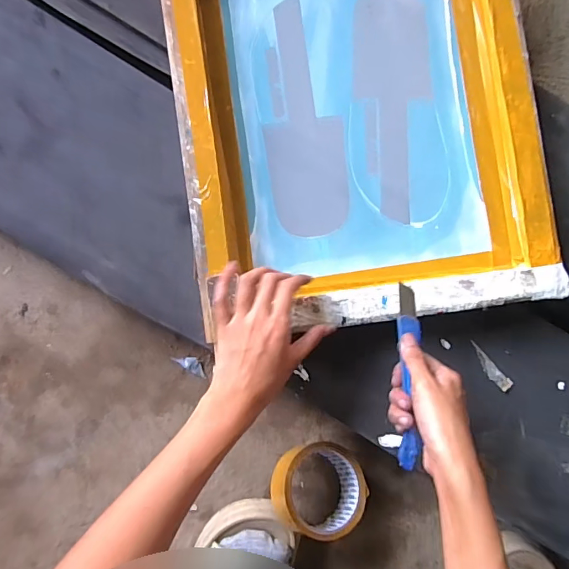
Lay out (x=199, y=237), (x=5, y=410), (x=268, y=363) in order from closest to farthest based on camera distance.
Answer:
1. (x=268, y=363)
2. (x=199, y=237)
3. (x=5, y=410)

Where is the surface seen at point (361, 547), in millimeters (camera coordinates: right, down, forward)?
(93, 312, 528)

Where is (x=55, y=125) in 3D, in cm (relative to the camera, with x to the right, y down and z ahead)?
(-25.3, -17.7, 48.5)

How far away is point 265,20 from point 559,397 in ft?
1.738

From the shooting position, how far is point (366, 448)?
0.528 metres

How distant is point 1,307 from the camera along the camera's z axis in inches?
20.40

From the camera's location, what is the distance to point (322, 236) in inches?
18.89

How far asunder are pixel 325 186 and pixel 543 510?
1.375ft

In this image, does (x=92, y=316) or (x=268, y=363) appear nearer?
(x=268, y=363)

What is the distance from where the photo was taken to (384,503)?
0.527 metres

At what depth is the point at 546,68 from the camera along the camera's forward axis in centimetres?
55.2

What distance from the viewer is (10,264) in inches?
20.45

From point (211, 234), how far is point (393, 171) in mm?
211

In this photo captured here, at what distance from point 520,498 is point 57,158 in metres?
0.624

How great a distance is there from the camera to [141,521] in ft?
1.057

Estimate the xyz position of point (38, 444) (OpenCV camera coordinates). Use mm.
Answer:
(-281, 182, 514)

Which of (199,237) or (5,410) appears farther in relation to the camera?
(5,410)

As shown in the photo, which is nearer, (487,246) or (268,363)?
(268,363)

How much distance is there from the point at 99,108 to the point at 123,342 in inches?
10.51

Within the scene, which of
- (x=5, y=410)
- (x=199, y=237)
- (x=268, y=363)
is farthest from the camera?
(x=5, y=410)

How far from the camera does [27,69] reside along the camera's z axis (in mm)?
482

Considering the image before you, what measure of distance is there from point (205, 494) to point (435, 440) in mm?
297

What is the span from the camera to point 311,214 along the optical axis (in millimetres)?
480
